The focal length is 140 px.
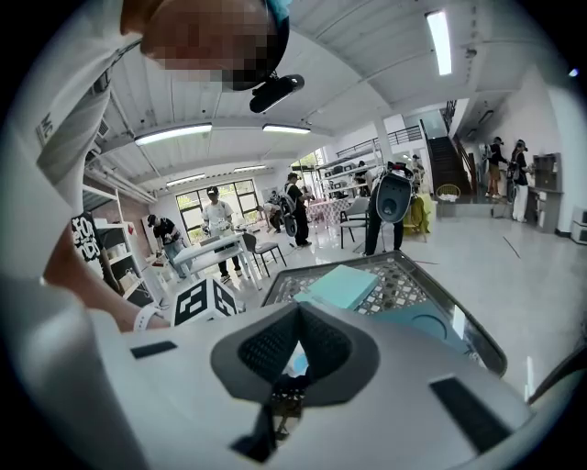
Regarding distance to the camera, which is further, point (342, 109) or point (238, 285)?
point (342, 109)

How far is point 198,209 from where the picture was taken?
4.508m

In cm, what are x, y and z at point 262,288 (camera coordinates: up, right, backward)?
(-73.9, -45.6, -178.3)

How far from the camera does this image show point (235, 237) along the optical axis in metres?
1.513

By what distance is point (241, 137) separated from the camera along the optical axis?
288.7 centimetres

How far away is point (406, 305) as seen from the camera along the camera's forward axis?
324 mm

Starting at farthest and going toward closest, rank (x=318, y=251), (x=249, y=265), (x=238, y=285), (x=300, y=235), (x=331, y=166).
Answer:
(x=331, y=166) > (x=300, y=235) > (x=318, y=251) > (x=238, y=285) > (x=249, y=265)

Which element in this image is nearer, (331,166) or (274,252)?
(274,252)

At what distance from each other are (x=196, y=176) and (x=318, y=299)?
15.679 ft

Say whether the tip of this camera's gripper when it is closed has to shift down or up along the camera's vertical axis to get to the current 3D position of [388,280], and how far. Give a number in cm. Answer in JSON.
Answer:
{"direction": "down", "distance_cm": 12.1}

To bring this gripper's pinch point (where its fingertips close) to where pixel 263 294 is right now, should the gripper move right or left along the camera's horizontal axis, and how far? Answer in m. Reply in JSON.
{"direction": "left", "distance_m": 0.413}

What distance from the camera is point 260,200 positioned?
484.3 centimetres

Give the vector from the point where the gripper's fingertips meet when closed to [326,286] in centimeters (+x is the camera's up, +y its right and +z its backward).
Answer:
(-13.0, 11.0, -35.3)

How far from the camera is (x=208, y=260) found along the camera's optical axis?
1.586m

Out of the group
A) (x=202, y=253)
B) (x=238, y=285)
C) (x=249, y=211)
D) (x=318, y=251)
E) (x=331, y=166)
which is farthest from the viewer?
(x=249, y=211)

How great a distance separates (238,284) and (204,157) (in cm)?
359.0

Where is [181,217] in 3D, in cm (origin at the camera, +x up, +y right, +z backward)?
(62.8, -421.3, -420.3)

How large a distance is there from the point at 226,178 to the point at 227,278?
3.872 meters

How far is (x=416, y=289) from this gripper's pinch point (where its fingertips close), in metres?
0.495

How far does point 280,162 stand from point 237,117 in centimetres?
284.5

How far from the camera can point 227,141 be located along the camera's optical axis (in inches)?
113.04

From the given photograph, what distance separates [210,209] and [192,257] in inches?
42.02

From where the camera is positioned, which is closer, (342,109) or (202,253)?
(202,253)

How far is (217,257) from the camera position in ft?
5.345

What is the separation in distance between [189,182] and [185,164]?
1203mm

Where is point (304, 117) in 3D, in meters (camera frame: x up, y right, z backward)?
(2.749, 0.179, -2.683)

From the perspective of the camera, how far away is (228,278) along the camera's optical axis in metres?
2.275
